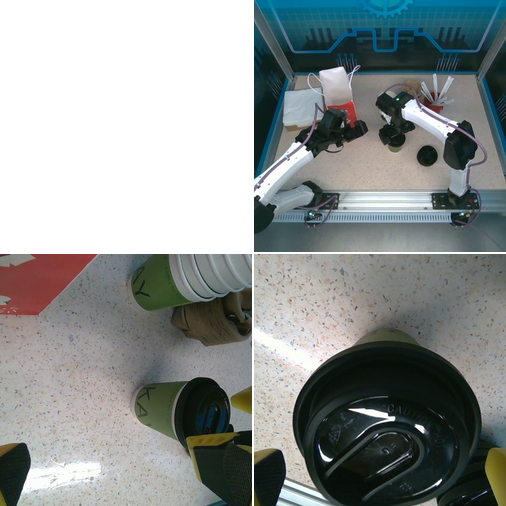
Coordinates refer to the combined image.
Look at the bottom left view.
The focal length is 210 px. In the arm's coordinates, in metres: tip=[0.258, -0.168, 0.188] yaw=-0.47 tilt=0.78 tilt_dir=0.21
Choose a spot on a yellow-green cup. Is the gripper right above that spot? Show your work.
Yellow-green cup: at (160, 407)
Going straight down, the gripper lands at: (34, 407)
Error right in the image ≈ 0.129 m
Error up in the image ≈ -0.003 m
Image right, in the arm's axes = (cos(yaw), sin(yaw)) = (cos(-0.47), sin(-0.47)) = (0.892, -0.453)
Image up, in the arm's axes = (-sin(yaw), cos(yaw)) = (0.453, 0.892)
Move = error right × image right + error up × image up = 0.129 × (0.892, -0.453) + (-0.003) × (0.453, 0.892) = (0.114, -0.061) m
Goal = tip + move = (0.258, -0.168) + (0.114, -0.061) = (0.372, -0.229) m
Length of the move = √(0.114² + (-0.061)²) = 0.129 m
Lined up (within 0.02 m)? 0.129 ≥ 0.02, so no
